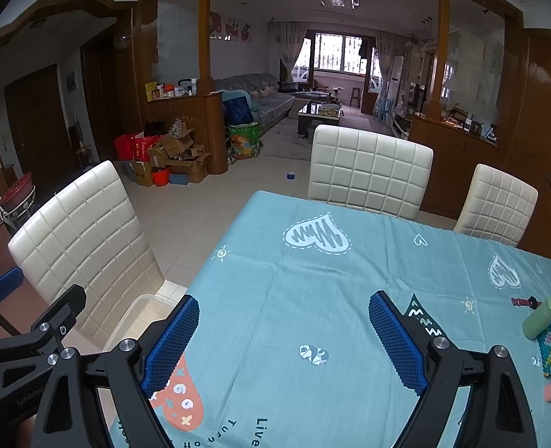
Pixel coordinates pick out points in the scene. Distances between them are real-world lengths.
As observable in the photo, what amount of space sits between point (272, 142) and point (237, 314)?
3077 mm

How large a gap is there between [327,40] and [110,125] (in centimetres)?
507.5

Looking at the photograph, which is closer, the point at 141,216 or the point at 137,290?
the point at 137,290

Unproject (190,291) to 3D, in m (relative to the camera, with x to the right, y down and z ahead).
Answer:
(-0.174, 0.138, 0.452)

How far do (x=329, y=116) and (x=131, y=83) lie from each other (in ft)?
8.362

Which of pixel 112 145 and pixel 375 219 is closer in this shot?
pixel 375 219

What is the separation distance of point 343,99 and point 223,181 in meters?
4.571

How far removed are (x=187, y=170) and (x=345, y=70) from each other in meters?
4.911

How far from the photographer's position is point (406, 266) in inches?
19.55

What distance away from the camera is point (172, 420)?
24.6 cm

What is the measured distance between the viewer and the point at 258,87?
424.0 cm

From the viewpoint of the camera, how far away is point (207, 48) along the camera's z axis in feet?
5.637

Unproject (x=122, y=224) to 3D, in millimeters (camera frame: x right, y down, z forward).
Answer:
(-449, -2, 593)

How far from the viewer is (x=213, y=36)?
2.777 m

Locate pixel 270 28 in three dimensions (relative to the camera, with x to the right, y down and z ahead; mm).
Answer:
(-185, -4816, 4388)

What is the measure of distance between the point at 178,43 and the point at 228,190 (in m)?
1.684

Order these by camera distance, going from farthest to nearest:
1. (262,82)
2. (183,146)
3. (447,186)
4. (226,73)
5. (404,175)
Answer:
(262,82), (226,73), (183,146), (447,186), (404,175)

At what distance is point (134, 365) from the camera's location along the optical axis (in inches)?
2.46

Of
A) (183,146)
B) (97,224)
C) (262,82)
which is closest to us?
(97,224)

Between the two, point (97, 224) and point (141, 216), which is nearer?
point (97, 224)

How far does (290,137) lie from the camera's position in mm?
3384

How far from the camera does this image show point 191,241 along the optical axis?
5.498 ft

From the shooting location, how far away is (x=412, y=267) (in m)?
0.492
